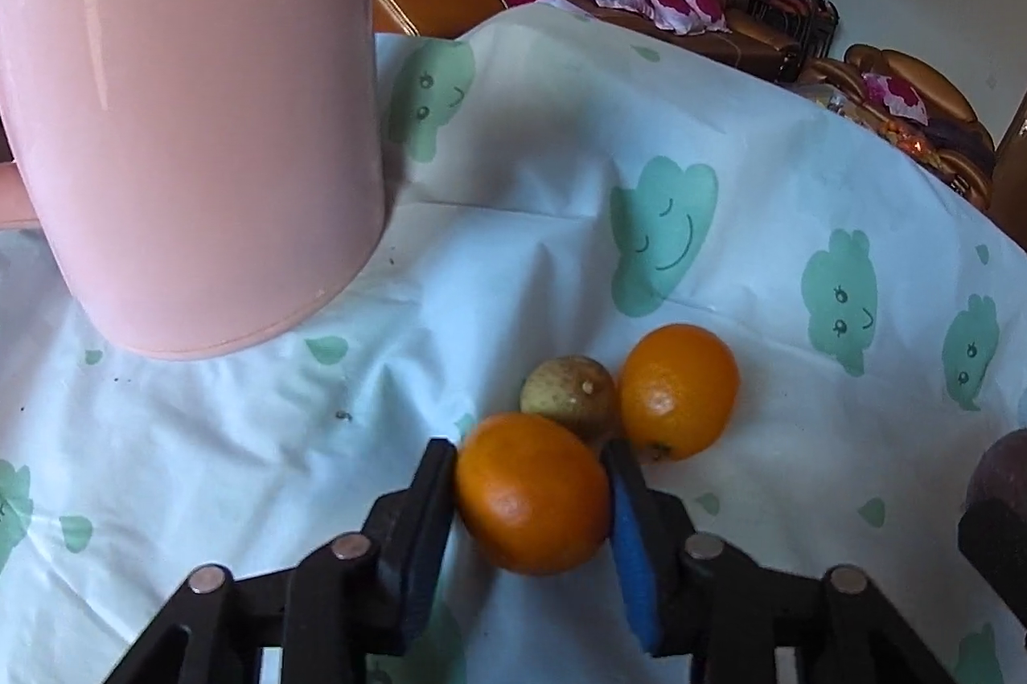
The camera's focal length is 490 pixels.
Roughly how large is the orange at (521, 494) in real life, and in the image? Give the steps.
Actual size ≈ 3.3 cm
Endpoints: (457, 494), (610, 494)
Size in the image = 610 - 457 = 153 px
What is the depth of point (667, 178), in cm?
18.2
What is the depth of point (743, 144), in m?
0.179
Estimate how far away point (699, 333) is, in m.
0.136
